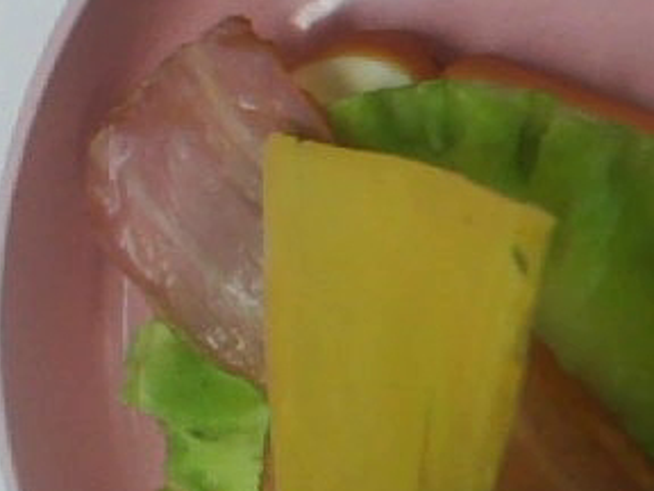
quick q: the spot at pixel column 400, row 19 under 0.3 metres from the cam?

Yes.

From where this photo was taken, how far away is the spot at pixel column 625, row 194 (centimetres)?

16.5 centimetres.

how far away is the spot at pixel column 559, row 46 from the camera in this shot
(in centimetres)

18.7 centimetres.

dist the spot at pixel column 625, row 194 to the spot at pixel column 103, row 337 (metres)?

0.103 metres.

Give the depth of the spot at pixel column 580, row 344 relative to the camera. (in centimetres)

17.1 centimetres.

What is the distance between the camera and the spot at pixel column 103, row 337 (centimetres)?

21.6 centimetres.

